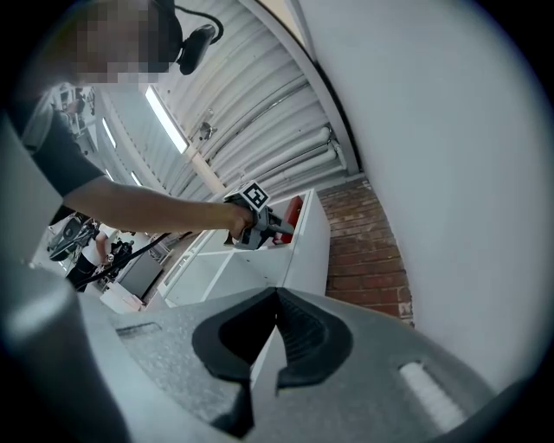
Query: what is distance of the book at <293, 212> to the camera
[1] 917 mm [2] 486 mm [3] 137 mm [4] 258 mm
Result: [2] 486 mm
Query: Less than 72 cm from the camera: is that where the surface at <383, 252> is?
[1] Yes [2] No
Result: [1] Yes
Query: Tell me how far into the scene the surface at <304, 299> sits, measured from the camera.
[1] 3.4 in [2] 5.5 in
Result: [1] 3.4 in
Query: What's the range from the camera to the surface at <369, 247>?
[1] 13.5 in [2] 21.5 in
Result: [2] 21.5 in
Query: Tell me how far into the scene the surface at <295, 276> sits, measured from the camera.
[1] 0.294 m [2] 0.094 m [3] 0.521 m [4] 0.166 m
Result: [1] 0.294 m
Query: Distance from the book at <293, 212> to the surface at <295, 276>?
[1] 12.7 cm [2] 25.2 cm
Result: [2] 25.2 cm
